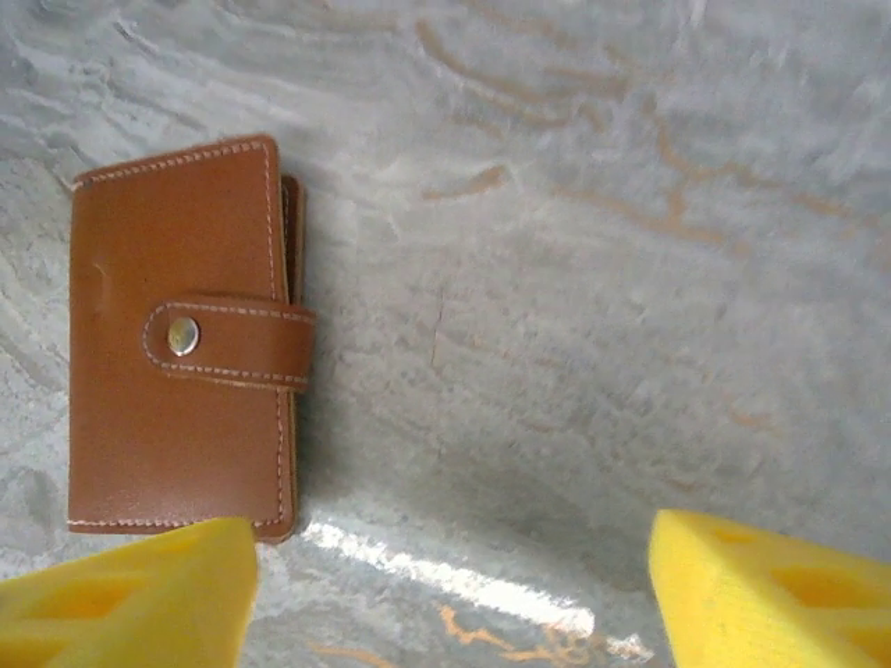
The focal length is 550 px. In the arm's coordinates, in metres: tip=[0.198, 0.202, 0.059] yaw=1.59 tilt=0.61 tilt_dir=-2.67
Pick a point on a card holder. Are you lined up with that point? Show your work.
Card holder: pixel (174, 350)
Spot straight below the gripper: (507, 490)
Error right in the image ≈ -0.081 m
Error up in the image ≈ 0.038 m
Image right, in the arm's axes = (cos(yaw), sin(yaw)) = (cos(1.59), sin(1.59)) = (-0.019, 1.000)
Image up, in the arm's axes = (-sin(yaw), cos(yaw)) = (-1.000, -0.019)
Move = error right × image right + error up × image up = -0.081 × (-0.019, 1.000) + 0.038 × (-1.000, -0.019) = (-0.036, -0.082) m
Goal = tip + move = (0.198, 0.202) + (-0.036, -0.082) = (0.162, 0.120) m
Length of the move = √((-0.036)² + (-0.082)²) = 0.090 m
Lined up (within 0.02 m)? 0.090 ≥ 0.02, so no
